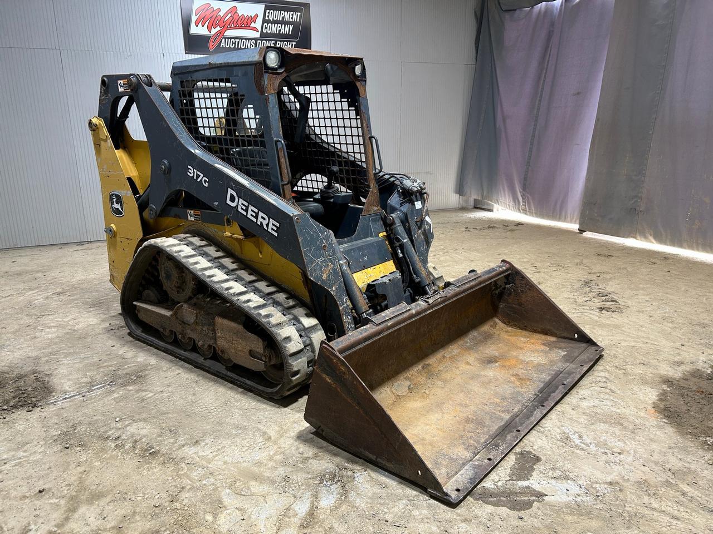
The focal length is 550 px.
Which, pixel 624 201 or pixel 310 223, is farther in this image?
pixel 624 201

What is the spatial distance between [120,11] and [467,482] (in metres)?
6.83

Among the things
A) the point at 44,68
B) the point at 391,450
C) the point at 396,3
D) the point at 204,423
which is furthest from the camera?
the point at 396,3

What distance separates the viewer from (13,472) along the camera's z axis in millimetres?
2572

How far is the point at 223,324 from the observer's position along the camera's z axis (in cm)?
332

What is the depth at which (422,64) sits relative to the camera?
9.09 metres

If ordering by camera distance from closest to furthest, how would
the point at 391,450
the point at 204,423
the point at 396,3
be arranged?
the point at 391,450, the point at 204,423, the point at 396,3

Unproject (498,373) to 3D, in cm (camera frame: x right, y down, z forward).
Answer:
(86, 64, 331)

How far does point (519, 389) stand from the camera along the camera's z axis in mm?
3162

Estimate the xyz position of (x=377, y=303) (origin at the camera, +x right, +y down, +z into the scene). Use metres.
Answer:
(0.14, 0.23, 3.54)

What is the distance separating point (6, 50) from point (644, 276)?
7.57m

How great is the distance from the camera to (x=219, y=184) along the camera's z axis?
3406mm

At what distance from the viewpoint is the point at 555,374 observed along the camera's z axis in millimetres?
3336

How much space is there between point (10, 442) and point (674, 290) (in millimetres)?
5509

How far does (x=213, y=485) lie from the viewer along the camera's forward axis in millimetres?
2455

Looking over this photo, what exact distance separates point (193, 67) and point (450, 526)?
3.12 metres

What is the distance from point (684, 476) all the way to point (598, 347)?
1218 millimetres

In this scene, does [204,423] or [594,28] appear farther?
[594,28]

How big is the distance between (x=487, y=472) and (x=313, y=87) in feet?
9.82

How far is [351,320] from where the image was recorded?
10.6 feet

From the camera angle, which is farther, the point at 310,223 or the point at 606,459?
the point at 310,223

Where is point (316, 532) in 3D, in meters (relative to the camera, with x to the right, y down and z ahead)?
(-0.16, 1.05, 2.17)

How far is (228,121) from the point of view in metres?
3.65
